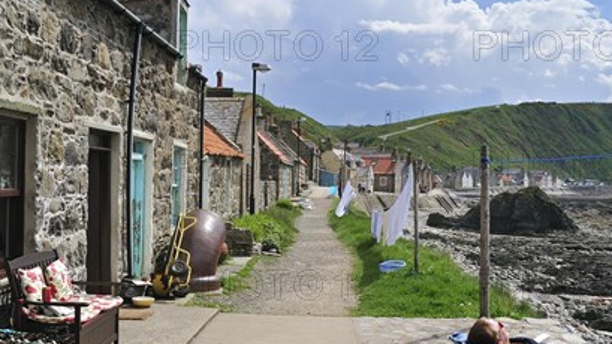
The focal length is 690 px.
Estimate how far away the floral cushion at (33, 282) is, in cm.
660.2
